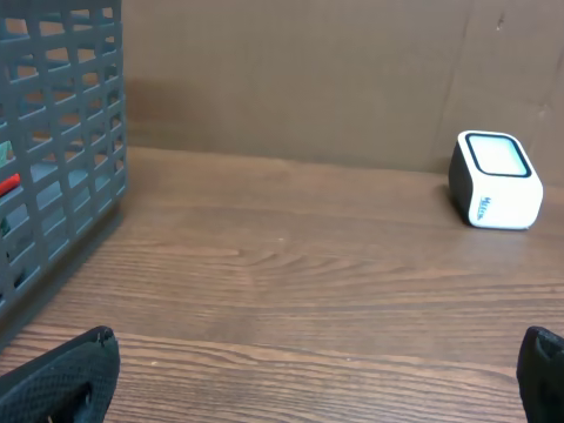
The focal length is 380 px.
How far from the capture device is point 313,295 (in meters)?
0.356

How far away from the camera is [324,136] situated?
0.608m

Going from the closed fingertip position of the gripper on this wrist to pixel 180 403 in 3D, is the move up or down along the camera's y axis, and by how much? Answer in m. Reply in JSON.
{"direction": "down", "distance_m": 0.096}

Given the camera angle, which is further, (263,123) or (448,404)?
(263,123)

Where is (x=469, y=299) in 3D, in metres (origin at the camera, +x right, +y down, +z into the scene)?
(0.181, 0.085, 0.355)

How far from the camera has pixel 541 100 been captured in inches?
20.98

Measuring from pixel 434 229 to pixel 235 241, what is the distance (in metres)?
0.242

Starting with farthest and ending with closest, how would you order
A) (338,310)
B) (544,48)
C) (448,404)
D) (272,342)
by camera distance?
(544,48), (338,310), (272,342), (448,404)

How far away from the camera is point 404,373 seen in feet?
0.930

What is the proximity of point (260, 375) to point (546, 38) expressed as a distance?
563 millimetres

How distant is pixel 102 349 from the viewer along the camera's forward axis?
86mm

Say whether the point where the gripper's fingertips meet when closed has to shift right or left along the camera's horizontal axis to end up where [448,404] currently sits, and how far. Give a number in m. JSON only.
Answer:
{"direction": "right", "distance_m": 0.112}

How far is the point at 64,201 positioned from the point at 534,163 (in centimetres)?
63.9

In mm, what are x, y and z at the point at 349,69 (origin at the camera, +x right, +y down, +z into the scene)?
(100, -207, 553)

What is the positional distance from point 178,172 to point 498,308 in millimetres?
448

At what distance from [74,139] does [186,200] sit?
0.191 meters

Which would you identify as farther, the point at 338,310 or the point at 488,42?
the point at 488,42

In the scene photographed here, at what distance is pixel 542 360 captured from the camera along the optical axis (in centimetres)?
7.6

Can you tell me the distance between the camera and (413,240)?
17.24 inches

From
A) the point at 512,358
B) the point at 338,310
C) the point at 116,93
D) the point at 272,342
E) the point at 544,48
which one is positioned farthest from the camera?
the point at 544,48

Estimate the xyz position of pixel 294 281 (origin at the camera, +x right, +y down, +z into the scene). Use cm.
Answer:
(1.3, 6.8, 37.2)

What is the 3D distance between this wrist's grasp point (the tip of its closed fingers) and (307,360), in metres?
0.215

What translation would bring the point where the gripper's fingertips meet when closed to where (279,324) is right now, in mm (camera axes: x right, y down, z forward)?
(-9, 62, 229)

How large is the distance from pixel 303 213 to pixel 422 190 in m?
0.193

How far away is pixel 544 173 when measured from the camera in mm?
585

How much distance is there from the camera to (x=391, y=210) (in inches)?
19.57

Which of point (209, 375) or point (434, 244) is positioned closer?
point (209, 375)
